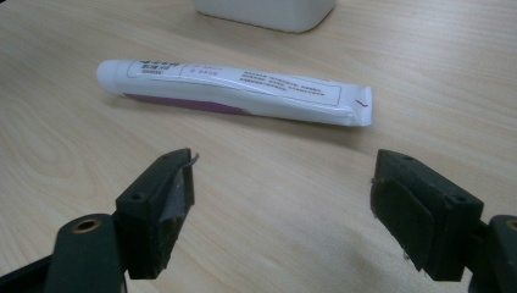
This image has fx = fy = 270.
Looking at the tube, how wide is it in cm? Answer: 2.6 cm
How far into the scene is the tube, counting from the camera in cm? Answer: 16.8 cm
